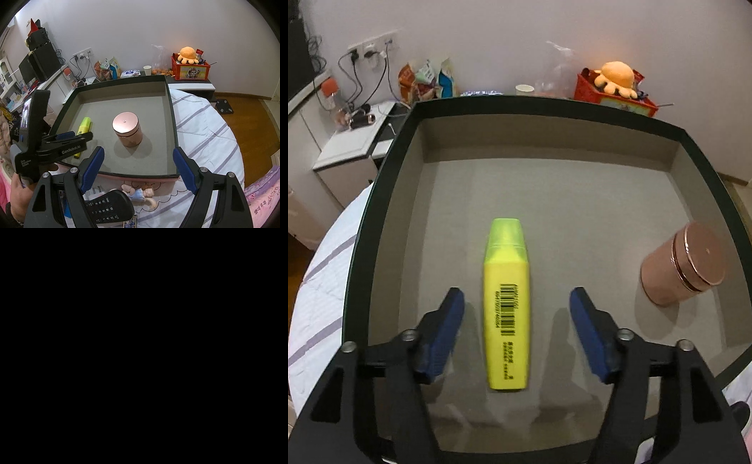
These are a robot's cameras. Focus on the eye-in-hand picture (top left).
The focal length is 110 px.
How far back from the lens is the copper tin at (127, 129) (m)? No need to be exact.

0.17 m

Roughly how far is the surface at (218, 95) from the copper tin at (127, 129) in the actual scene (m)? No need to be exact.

1.56 m

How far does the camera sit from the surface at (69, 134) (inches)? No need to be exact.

9 in

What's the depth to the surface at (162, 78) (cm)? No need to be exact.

26 cm

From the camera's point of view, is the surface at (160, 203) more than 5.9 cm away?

Yes

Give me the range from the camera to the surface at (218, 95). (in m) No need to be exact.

1.17 m

